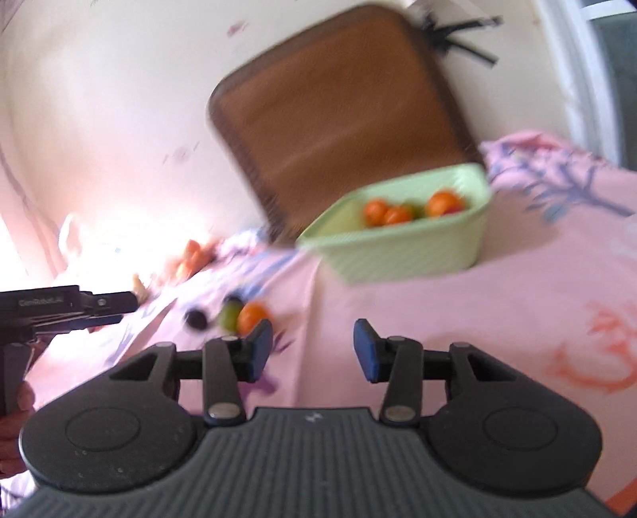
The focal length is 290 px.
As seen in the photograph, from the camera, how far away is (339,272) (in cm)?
26.0

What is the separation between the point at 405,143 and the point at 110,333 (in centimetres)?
55.9

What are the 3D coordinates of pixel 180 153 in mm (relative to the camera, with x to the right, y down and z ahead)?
(-246, -193, 502)

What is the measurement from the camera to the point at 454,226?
0.615 ft

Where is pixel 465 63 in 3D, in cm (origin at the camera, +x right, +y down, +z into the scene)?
(25.6, -31.8, 36.8)

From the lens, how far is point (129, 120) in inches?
18.85

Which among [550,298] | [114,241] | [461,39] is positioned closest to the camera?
[550,298]

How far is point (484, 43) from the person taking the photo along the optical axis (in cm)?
34.4

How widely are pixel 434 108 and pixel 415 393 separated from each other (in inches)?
17.87

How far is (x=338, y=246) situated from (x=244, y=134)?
33.1 centimetres

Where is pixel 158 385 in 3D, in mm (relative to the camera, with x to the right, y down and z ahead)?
(-38, 32, 62)

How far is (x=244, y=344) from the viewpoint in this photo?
97 millimetres

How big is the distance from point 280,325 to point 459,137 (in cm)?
39.4

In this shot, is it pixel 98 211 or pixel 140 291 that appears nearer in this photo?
pixel 140 291

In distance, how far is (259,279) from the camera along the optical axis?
36.3 cm

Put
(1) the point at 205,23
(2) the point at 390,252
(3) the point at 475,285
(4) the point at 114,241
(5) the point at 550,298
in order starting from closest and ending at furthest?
(5) the point at 550,298 < (3) the point at 475,285 < (2) the point at 390,252 < (1) the point at 205,23 < (4) the point at 114,241

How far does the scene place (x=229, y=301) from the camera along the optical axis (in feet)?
0.956

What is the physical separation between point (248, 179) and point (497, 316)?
446 mm

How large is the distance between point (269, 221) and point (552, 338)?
0.468m

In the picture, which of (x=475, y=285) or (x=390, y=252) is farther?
(x=390, y=252)

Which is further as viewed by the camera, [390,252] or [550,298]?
[390,252]

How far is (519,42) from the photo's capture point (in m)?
0.324

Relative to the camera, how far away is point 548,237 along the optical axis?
19.5 cm
